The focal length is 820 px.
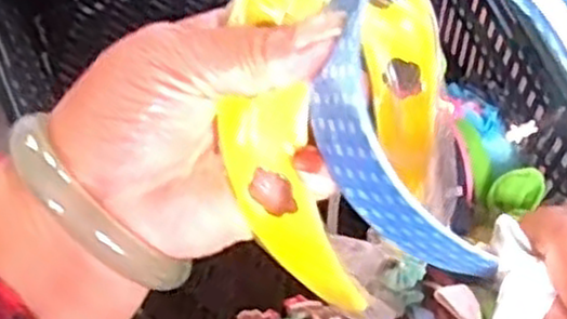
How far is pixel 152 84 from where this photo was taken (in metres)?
0.265

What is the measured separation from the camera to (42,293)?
277mm

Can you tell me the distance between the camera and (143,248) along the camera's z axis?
0.279 meters

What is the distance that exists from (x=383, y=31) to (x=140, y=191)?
0.151 metres

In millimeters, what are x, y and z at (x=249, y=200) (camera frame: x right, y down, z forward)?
(-12, 15, 294)

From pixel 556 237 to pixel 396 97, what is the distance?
137 mm

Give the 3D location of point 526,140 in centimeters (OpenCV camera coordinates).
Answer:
(20.2, -1.7, 66.7)

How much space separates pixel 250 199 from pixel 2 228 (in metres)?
0.081

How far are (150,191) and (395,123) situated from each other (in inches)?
5.79

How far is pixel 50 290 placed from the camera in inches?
10.94

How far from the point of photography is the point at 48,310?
0.281 metres

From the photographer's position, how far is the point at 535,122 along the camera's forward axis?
0.664 metres

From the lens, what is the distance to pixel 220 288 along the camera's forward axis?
788mm

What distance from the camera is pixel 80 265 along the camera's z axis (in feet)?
0.908

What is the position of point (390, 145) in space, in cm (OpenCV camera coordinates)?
(5.0, -0.6, 38.5)

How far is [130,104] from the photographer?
0.265 meters
